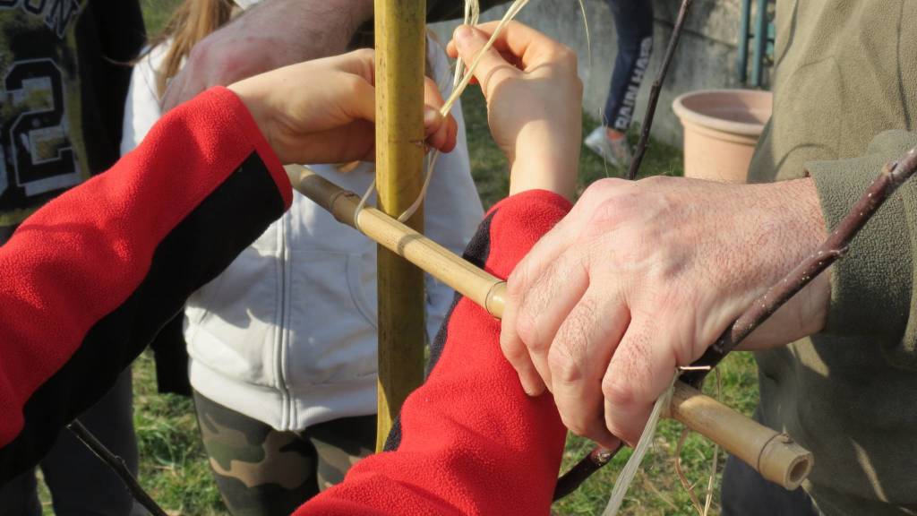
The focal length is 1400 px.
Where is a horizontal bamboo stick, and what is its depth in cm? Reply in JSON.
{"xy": [492, 297], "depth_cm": 93.9}
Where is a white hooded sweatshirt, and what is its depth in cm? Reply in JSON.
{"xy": [305, 289], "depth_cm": 147.0}
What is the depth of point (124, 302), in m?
0.998
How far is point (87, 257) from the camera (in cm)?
98.2
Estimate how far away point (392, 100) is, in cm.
101.6
